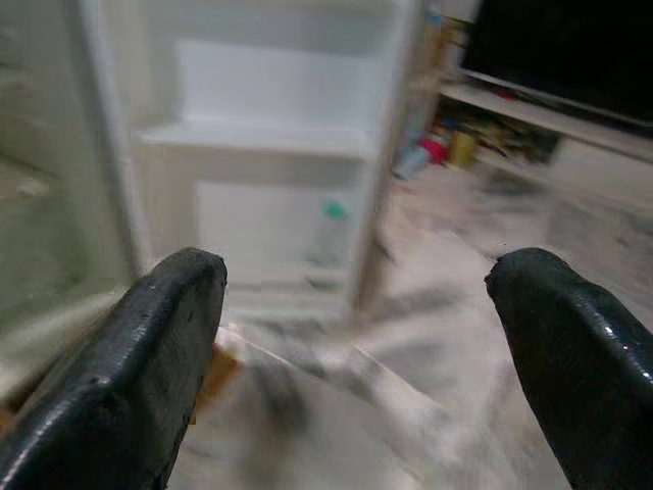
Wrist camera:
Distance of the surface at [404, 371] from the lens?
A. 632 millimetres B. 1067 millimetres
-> B. 1067 millimetres
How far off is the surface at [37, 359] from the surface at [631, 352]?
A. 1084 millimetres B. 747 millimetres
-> B. 747 millimetres
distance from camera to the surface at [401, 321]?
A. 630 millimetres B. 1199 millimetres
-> B. 1199 millimetres
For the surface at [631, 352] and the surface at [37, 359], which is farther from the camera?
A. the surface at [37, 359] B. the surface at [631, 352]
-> A. the surface at [37, 359]
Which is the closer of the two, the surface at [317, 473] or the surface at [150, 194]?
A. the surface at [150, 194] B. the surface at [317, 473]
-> A. the surface at [150, 194]
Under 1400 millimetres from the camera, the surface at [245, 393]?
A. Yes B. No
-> A. Yes
